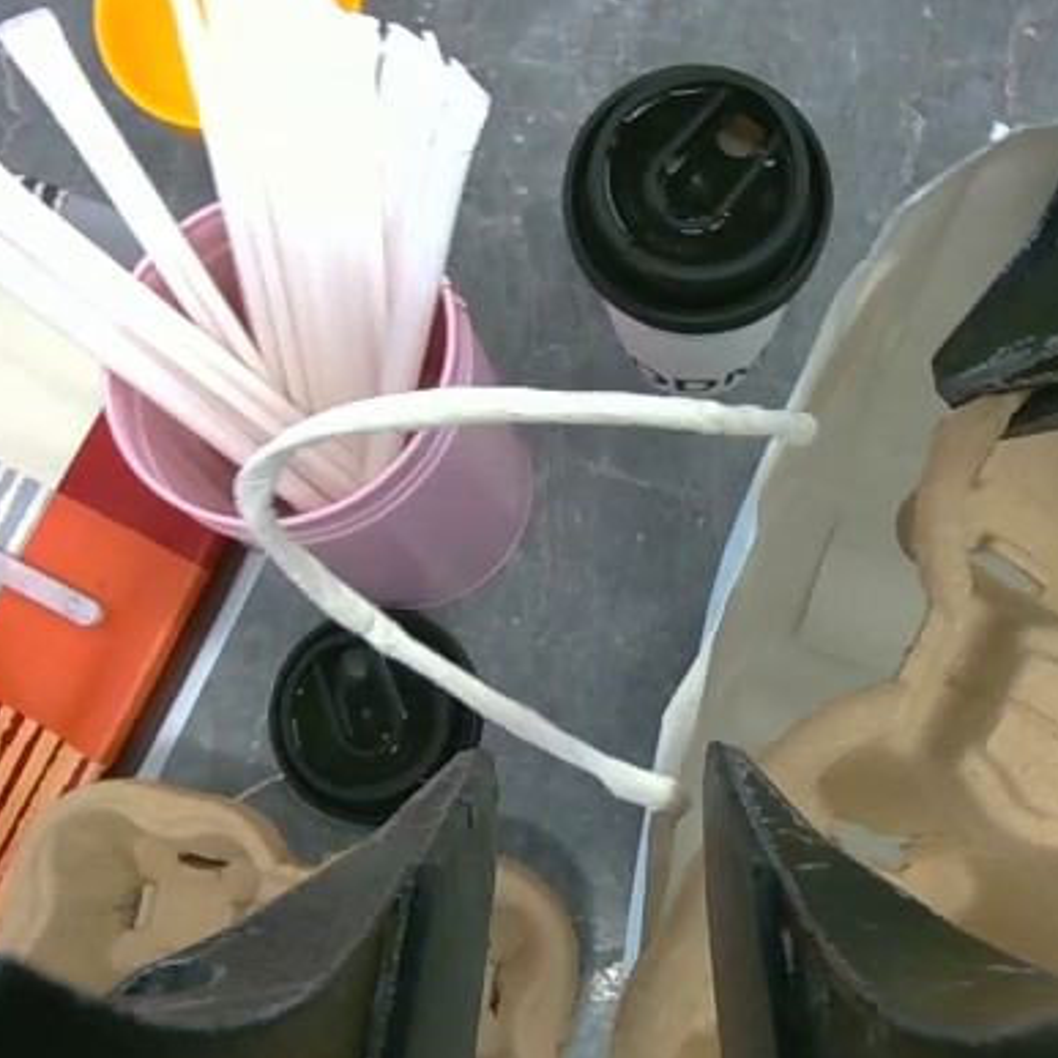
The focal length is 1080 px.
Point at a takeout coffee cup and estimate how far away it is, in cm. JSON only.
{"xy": [698, 173], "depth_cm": 34.3}
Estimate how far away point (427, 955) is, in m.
0.096
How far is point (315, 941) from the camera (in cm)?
8.3
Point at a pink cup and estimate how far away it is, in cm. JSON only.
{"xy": [425, 534], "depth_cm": 36.3}
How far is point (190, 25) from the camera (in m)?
0.265
